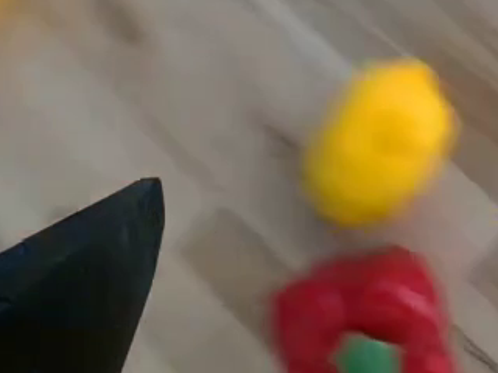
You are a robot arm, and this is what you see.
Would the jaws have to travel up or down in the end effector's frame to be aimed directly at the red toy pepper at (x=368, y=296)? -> Down.
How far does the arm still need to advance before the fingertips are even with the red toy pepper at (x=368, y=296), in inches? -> 1.5 inches.
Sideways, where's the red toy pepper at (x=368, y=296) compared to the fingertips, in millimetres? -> Right: 12 millimetres.
